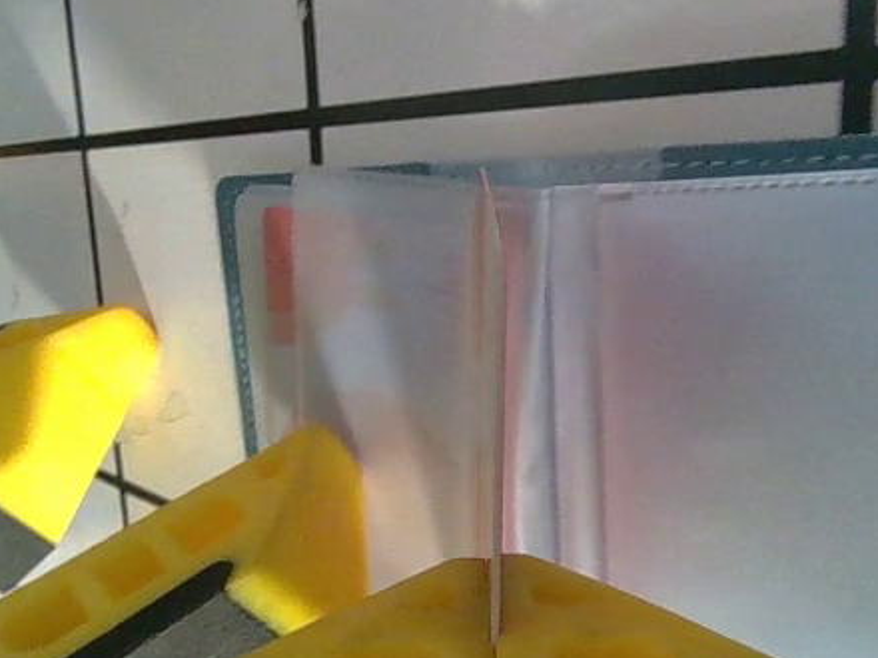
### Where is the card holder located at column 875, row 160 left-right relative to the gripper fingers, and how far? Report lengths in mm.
Right: 45 millimetres.

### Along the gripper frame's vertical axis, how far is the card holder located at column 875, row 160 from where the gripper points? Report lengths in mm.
Up: 47 millimetres.

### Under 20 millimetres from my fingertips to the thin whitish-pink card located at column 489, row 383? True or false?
False.

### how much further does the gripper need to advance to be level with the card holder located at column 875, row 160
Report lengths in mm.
Approx. 23 millimetres.

